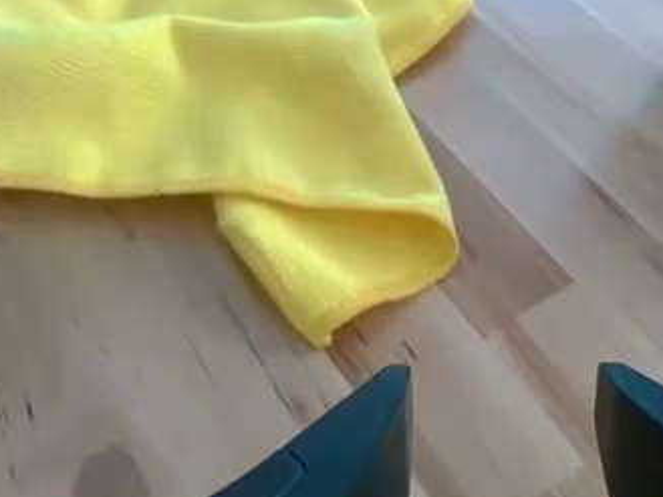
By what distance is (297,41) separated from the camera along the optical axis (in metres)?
0.23

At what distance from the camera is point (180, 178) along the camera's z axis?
223 millimetres

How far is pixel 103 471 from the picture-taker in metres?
0.17

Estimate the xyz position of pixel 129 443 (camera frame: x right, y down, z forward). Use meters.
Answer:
(-0.051, 0.050, 0.176)

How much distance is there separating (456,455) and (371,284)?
0.193 feet

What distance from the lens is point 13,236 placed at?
8.63 inches

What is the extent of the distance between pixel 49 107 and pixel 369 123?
100 millimetres

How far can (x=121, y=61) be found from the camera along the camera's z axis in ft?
0.74

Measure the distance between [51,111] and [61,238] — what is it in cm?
4.0

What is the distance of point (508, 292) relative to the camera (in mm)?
213

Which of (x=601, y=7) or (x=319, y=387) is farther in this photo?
(x=601, y=7)

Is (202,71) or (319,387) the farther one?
(202,71)

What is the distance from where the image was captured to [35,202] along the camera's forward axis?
0.23 meters

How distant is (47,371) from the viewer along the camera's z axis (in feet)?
0.62

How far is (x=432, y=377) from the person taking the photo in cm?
19.1

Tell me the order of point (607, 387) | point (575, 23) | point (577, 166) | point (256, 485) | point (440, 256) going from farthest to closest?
point (575, 23)
point (577, 166)
point (440, 256)
point (607, 387)
point (256, 485)

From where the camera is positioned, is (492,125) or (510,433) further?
(492,125)

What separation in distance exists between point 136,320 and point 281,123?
81mm

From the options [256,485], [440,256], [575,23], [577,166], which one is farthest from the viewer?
[575,23]

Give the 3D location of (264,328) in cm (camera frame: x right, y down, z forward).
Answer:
(-1.9, 2.4, 20.0)

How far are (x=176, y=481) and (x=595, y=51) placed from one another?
10.70 inches

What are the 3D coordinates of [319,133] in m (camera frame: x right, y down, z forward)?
(-0.003, -0.039, 0.230)

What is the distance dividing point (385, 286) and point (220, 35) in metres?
0.10
